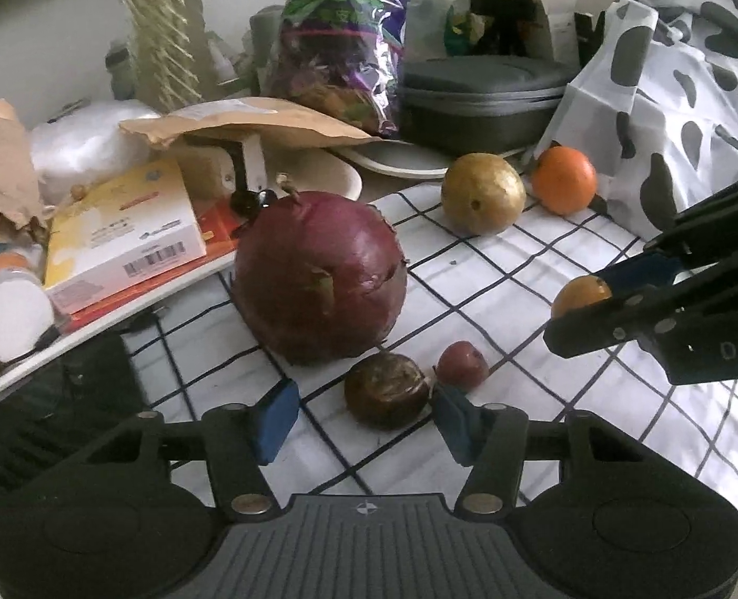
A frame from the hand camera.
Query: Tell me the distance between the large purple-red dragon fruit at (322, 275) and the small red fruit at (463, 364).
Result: 7.2 cm
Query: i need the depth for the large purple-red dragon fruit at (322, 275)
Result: 13.4 cm
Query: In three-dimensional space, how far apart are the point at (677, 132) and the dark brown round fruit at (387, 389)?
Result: 31.5 cm
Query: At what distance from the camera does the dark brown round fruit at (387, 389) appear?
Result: 15.2 cm
